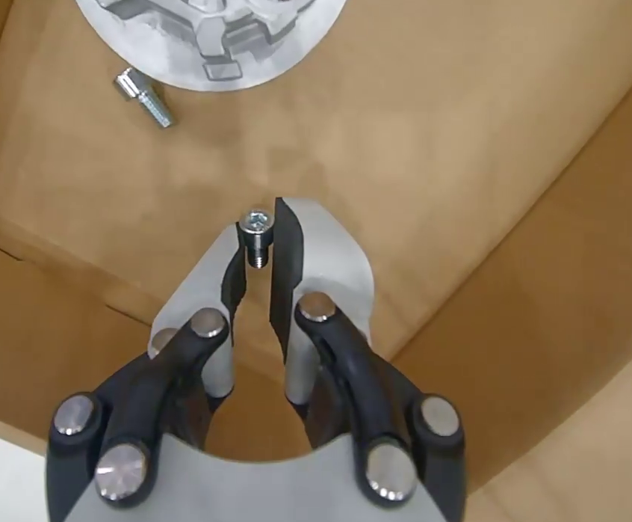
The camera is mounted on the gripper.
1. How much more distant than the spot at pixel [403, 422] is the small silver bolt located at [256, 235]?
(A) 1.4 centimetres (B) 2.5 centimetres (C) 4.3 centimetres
C
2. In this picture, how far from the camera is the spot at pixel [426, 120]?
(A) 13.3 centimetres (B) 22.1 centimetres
A
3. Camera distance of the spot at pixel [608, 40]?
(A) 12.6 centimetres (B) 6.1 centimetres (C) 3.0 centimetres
A
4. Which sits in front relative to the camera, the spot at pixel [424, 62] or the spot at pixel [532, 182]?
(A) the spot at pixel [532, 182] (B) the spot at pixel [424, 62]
B
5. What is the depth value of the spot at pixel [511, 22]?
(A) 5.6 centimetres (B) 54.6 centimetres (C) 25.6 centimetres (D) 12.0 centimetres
D
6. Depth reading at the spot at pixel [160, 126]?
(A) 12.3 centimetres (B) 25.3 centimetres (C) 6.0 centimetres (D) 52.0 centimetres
A
